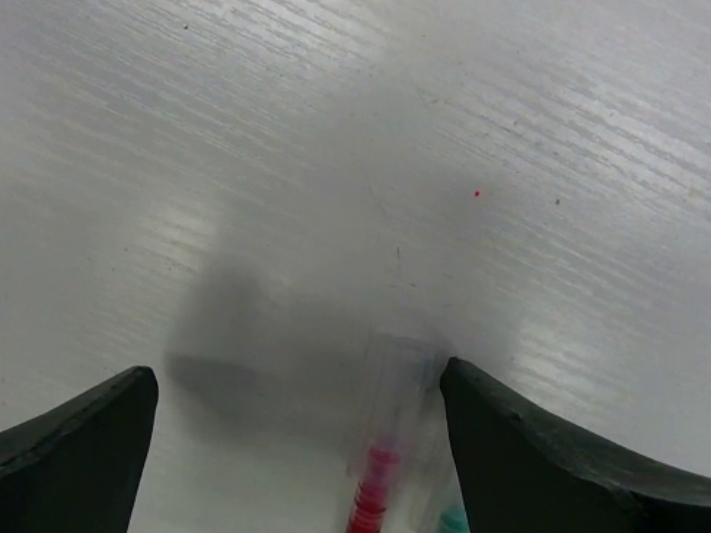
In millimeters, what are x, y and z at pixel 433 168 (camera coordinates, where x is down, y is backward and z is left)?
(-22, -135, -18)

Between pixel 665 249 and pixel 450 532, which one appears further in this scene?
pixel 450 532

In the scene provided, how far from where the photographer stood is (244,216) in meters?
0.140

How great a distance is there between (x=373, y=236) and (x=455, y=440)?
0.173 ft

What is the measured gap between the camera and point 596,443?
0.093 metres

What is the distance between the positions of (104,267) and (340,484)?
88mm

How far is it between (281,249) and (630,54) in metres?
0.087

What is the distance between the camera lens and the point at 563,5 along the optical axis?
124 millimetres

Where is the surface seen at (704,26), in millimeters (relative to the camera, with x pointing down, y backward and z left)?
(-48, -124, -71)

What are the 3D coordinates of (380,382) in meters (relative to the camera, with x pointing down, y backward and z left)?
(0.031, -0.151, -0.007)

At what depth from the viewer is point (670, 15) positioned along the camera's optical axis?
12.3 centimetres

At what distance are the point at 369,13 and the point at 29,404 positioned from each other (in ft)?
0.459

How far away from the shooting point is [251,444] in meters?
0.159

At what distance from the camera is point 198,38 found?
0.129 metres

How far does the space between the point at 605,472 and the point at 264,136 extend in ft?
0.321

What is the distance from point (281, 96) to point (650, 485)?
0.340 feet

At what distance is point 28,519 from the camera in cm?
7.8

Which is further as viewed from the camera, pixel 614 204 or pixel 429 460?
pixel 429 460

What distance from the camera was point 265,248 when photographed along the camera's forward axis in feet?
0.466

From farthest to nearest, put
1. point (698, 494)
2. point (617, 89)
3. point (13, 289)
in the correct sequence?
point (13, 289), point (617, 89), point (698, 494)

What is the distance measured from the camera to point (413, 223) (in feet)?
0.454

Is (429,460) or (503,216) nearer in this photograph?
(503,216)

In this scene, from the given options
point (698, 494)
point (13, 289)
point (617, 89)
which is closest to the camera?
point (698, 494)
